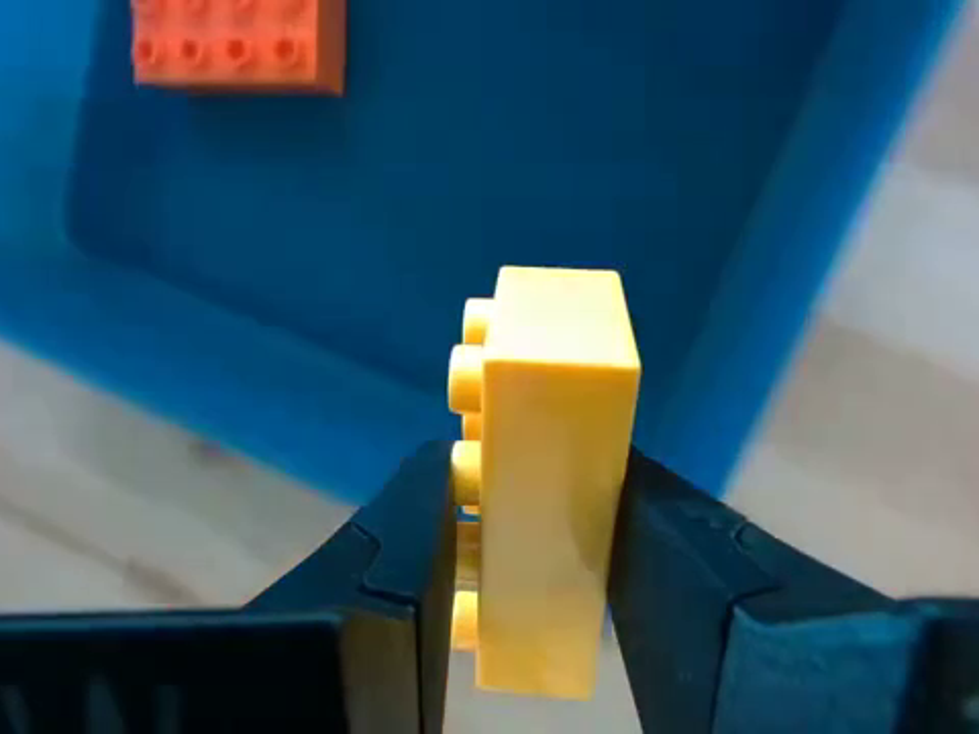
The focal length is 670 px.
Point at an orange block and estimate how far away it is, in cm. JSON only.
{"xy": [211, 43], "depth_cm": 20.1}
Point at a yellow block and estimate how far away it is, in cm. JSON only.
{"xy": [547, 359], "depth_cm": 8.1}
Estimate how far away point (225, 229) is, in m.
0.237
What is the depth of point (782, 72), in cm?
18.3
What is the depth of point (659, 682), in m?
0.077
